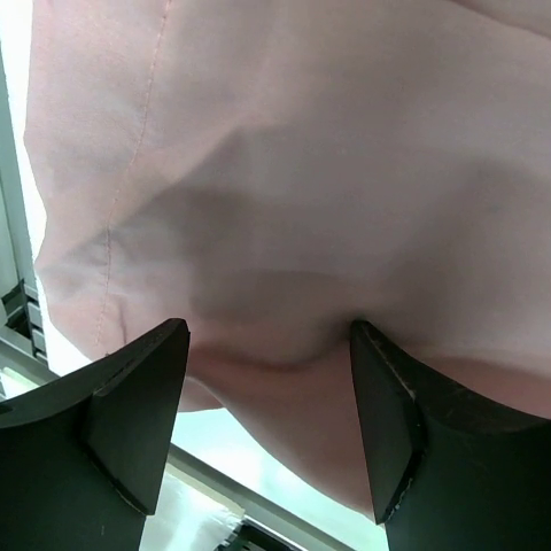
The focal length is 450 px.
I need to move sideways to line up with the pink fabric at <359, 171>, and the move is 25 millimetres to the right.
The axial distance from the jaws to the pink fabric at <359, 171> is 14 millimetres.
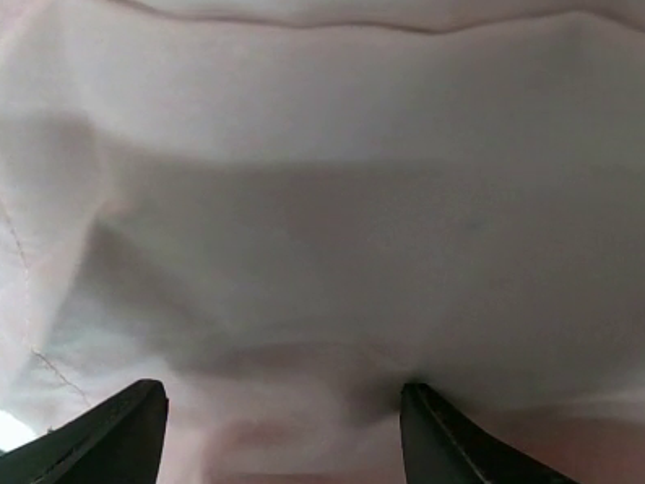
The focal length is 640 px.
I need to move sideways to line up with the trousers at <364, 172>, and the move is 15 millimetres to the right.
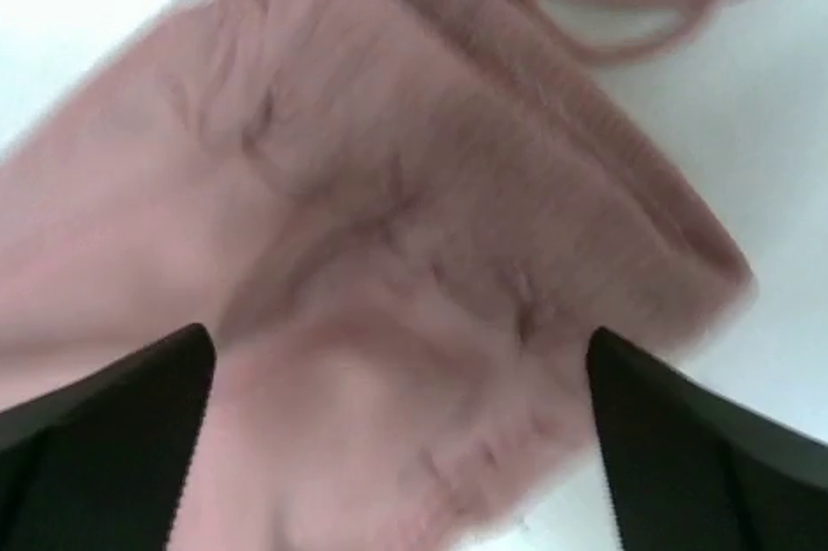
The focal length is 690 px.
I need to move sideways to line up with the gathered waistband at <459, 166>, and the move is 15 millimetres to the right.
